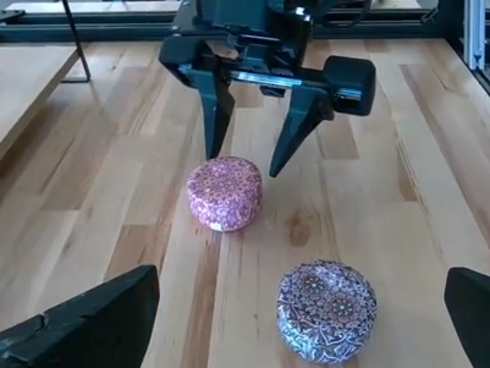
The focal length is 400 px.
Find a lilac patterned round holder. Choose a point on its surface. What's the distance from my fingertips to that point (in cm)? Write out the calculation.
Where the fingertips would meet: at (304, 293), depth ~ 11.0 cm
Lilac patterned round holder: at (326, 301), depth ~ 24.6 cm
Ahead = object depth - fingertip depth = 24.6 - 11.0 = 13.6 cm
Right of the fingertips ~ 2.7 cm
Down from the fingertips ~ 2.9 cm
Total distance = sqrt(ahead**2 + right**2 + down**2) = sqrt(13.6**2 + 2.7**2 + 2.9**2) = 14.2 cm
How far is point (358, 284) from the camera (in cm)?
25.4
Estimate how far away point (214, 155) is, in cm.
35.5
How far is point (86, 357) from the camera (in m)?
0.073
